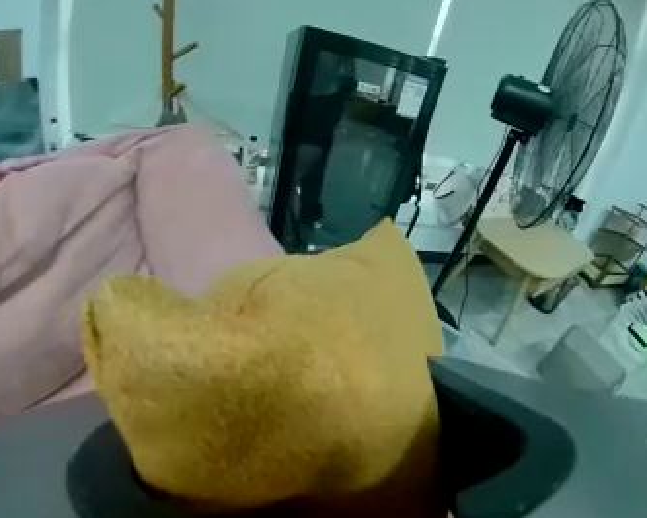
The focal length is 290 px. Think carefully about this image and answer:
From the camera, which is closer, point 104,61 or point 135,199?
point 135,199

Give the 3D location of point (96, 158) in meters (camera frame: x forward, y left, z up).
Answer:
(0.272, 0.261, 0.108)

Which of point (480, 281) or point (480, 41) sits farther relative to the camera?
point (480, 281)

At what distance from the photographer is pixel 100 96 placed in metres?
1.000

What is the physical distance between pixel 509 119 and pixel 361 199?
21.53 inches

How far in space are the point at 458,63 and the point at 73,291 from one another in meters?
1.721

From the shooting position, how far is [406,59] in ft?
1.901

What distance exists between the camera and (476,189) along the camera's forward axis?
5.143ft

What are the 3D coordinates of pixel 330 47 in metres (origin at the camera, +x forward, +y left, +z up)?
(0.537, -0.015, 0.457)

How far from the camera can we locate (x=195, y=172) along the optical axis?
1.120 feet

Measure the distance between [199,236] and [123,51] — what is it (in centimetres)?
122.9

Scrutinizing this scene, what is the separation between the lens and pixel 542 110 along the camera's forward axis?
0.691 m

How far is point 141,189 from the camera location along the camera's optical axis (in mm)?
321

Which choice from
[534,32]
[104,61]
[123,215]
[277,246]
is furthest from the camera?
[534,32]

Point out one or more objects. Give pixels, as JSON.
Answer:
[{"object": "yellow pillow", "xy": [260, 374]}]

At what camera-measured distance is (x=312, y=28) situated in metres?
0.504

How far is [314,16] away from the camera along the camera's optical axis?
983 mm

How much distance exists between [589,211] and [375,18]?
84.83 inches
